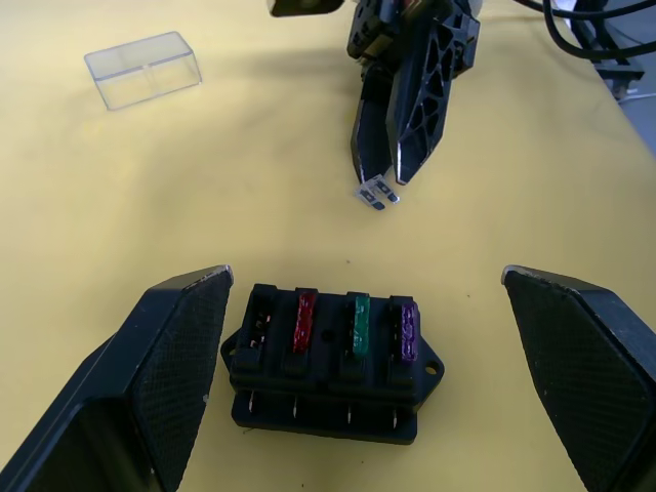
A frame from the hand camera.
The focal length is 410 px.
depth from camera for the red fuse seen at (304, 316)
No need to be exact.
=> 13 cm
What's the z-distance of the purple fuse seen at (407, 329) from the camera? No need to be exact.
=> 12 cm
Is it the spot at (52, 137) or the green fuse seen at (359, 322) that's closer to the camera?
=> the green fuse seen at (359, 322)
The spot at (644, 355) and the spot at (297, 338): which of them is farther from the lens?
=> the spot at (297, 338)
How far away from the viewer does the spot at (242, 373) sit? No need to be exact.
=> 12 cm
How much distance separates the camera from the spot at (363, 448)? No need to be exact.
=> 13 cm
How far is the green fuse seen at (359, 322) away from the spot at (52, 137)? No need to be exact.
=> 23 cm
